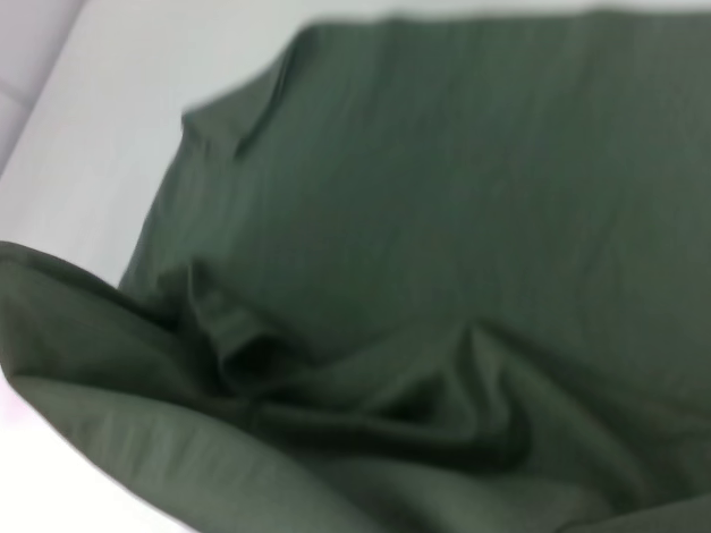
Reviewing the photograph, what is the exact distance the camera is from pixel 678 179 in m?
0.357

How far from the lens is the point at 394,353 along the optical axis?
16.39 inches

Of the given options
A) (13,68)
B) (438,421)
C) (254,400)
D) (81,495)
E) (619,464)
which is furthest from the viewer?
(13,68)

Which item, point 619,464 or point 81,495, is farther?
point 81,495

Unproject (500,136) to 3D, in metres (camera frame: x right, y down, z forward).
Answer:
(0.091, -0.081, 0.430)

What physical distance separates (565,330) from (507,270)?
51mm

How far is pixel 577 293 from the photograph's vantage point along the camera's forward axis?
369 mm

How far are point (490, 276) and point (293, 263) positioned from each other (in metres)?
0.156

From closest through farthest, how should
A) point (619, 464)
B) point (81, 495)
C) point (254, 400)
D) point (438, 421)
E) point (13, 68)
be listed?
point (619, 464) → point (438, 421) → point (254, 400) → point (81, 495) → point (13, 68)

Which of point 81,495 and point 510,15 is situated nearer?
point 510,15

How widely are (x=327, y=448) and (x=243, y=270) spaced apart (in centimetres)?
16.9

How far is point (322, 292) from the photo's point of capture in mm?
471

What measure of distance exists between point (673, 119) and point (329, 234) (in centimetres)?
22.9

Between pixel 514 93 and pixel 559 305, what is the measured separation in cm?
14.5

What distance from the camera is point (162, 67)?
695mm

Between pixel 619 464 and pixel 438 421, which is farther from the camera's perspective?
pixel 438 421

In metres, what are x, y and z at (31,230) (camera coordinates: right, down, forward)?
(-0.344, -0.038, 0.742)

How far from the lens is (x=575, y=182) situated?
0.391 m

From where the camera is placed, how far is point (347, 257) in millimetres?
470

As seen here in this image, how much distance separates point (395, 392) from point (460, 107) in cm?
19.4

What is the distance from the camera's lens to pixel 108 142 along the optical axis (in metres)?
0.709

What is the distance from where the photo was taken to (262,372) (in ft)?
1.514

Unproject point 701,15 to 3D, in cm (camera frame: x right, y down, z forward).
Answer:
(19.0, -13.8, 37.9)
